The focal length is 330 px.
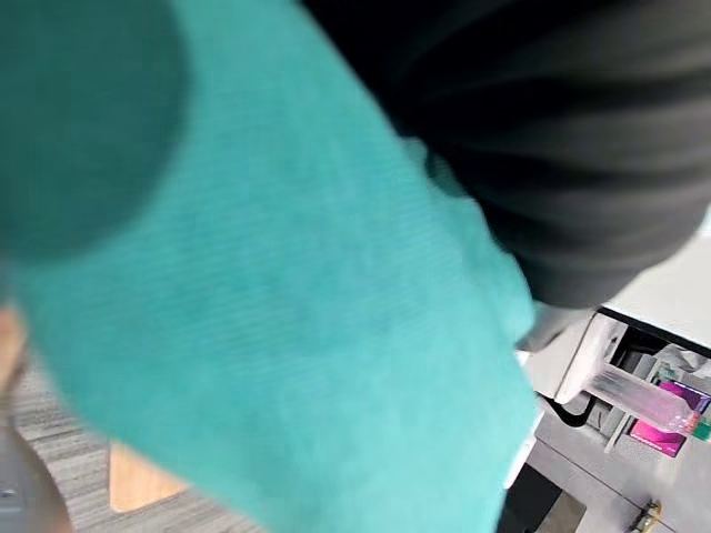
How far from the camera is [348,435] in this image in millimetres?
68

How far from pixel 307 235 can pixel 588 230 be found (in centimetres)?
5.4

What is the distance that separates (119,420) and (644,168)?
98 millimetres

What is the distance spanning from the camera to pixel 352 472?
0.215 feet

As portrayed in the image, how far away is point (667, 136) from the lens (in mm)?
54

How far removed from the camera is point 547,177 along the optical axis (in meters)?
0.06

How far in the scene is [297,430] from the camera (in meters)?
0.06

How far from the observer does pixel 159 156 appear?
5.7 centimetres

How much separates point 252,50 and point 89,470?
1137mm

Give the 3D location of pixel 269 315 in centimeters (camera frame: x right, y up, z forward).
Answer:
(-1.7, -0.7, 6.1)

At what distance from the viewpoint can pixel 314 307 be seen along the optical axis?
0.206ft

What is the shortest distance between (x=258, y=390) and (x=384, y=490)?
0.03m

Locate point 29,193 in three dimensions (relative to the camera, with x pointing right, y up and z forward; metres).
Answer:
(-0.048, 0.012, 0.047)

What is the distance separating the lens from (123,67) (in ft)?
0.18

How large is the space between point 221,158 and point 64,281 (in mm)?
30

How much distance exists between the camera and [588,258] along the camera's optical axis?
72 mm

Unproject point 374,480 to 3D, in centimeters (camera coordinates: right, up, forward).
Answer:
(0.2, -4.0, 6.7)
